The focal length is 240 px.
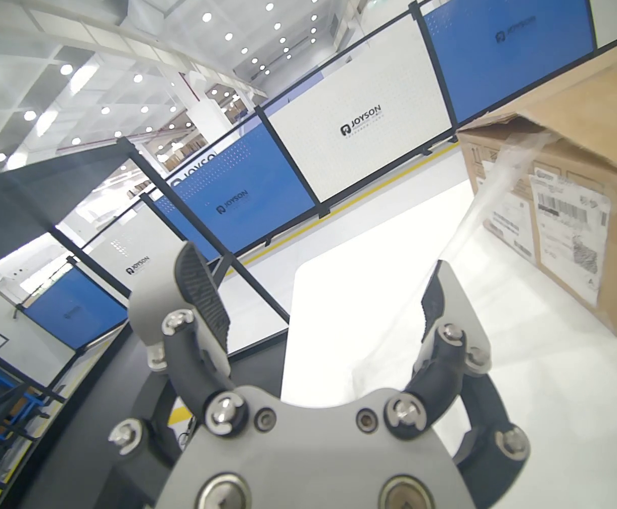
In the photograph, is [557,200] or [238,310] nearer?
[557,200]

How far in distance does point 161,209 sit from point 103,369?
7.499 ft

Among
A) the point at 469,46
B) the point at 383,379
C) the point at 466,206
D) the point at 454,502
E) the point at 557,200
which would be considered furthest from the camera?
the point at 469,46

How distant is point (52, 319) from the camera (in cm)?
263.7

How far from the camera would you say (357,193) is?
2.490 metres

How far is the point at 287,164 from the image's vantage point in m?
2.335

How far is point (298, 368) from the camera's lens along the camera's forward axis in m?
0.378

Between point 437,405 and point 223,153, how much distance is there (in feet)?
8.471

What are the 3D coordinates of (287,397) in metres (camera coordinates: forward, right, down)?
(0.349, -0.030, 0.207)

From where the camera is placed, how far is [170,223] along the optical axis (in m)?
2.501

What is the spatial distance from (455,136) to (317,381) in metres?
2.640

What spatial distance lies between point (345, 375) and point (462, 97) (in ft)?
8.753

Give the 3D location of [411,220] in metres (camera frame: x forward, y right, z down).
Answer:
(0.498, 0.217, -0.071)

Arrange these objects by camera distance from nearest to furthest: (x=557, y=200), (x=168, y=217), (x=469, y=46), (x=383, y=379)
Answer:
(x=557, y=200), (x=383, y=379), (x=469, y=46), (x=168, y=217)

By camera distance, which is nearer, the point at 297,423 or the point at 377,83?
the point at 297,423

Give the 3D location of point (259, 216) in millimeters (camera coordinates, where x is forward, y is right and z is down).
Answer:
(2610, -522, -409)

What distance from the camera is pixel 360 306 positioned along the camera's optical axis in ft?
1.329

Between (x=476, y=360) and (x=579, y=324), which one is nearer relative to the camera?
(x=476, y=360)

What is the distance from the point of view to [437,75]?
1943mm

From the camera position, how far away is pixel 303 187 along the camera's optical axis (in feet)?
8.054

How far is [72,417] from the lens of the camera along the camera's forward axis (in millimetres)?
442

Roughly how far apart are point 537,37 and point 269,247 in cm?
319.0

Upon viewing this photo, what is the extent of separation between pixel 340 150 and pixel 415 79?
2.823 feet
